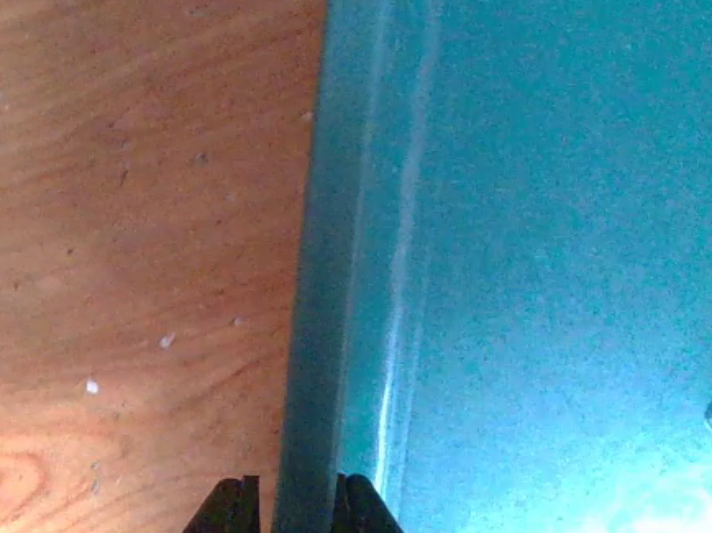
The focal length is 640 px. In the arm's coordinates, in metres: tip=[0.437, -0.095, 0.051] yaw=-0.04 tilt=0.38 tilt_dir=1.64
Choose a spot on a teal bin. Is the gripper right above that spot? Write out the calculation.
Teal bin: at (545, 338)
Going straight down, the gripper lands at: (290, 505)
Error right in the image ≈ 0.048 m
Error up in the image ≈ 0.020 m
Image right, in the arm's axes = (cos(yaw), sin(yaw)) = (cos(-0.04), sin(-0.04)) = (0.999, -0.040)
Image up, in the arm's axes = (-sin(yaw), cos(yaw)) = (0.040, 0.999)
Move = error right × image right + error up × image up = 0.048 × (0.999, -0.040) + 0.020 × (0.040, 0.999) = (0.049, 0.018) m
Target = tip + move = (0.437, -0.095) + (0.049, 0.018) = (0.486, -0.077) m
Length of the move = √(0.049² + 0.018²) = 0.052 m
Lined up (within 0.02 m)? 0.052 ≥ 0.02, so no
